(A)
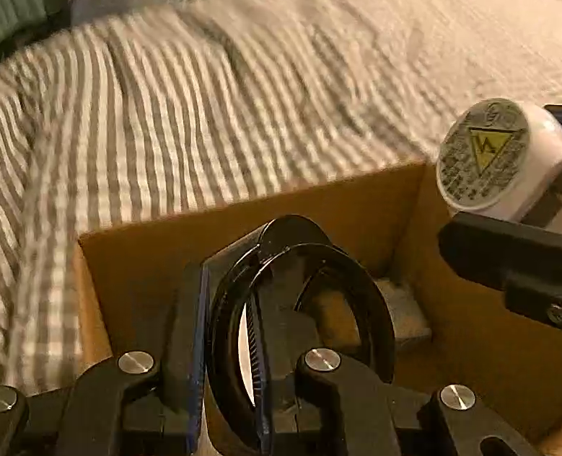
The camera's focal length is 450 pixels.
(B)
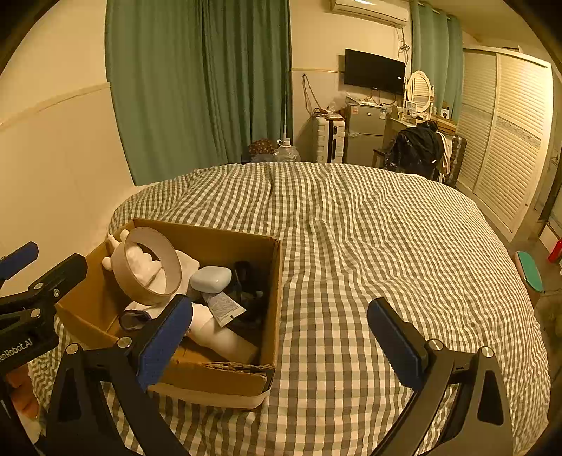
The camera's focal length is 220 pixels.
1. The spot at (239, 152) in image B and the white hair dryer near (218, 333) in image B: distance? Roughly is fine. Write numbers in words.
one hundred seventeen inches
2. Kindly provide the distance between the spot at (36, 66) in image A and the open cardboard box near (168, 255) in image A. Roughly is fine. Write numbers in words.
twenty-one inches
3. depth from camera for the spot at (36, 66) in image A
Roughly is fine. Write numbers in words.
twenty-three inches
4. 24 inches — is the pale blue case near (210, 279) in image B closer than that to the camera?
yes
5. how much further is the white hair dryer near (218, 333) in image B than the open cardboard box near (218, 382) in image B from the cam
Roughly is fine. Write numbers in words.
three inches
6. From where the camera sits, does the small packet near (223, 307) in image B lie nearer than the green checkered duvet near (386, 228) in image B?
yes
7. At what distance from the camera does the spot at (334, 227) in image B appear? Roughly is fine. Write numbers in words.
twenty-one inches
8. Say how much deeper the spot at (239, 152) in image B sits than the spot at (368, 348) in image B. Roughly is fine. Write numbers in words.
one hundred four inches
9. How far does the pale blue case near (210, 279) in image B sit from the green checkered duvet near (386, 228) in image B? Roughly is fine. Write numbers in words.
nineteen inches
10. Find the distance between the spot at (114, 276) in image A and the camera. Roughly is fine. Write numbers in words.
nine inches
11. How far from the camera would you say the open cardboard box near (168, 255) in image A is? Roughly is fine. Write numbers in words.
nine inches
